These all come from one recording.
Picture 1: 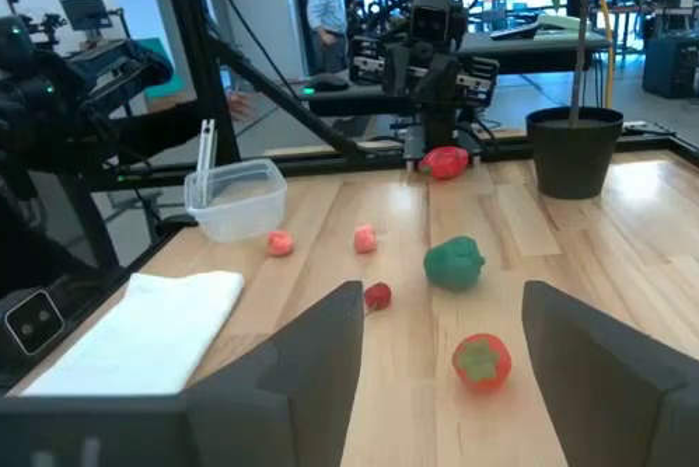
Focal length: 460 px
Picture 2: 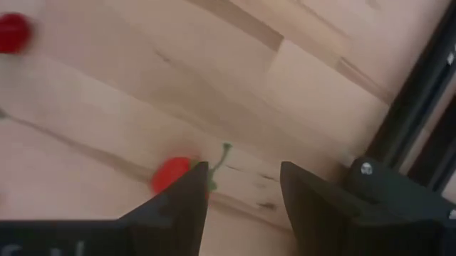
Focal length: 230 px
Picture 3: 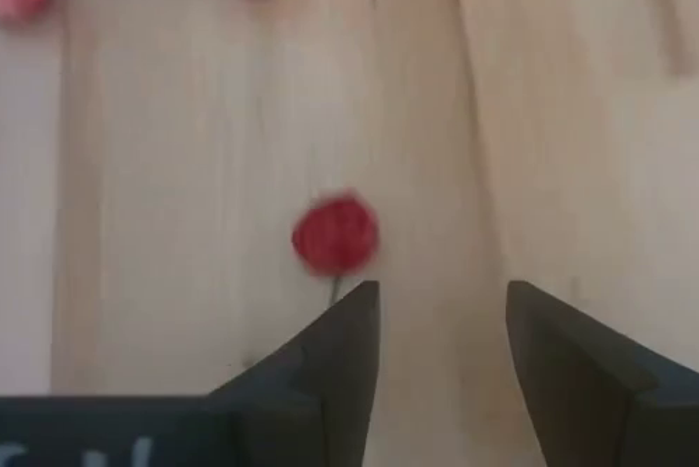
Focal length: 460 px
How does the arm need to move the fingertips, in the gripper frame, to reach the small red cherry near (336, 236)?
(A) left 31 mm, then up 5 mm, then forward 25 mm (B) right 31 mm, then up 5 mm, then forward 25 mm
(A) left 31 mm, then up 5 mm, then forward 25 mm
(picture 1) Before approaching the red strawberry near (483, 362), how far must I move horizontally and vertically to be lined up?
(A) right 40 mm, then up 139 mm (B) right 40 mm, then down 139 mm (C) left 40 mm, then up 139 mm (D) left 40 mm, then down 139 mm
(B) right 40 mm, then down 139 mm
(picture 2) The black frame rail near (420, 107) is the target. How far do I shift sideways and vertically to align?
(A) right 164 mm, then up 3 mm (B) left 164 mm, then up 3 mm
(A) right 164 mm, then up 3 mm
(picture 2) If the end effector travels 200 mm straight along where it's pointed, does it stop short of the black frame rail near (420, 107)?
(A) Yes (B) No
(B) No
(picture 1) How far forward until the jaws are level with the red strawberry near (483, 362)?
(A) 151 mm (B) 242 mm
(A) 151 mm
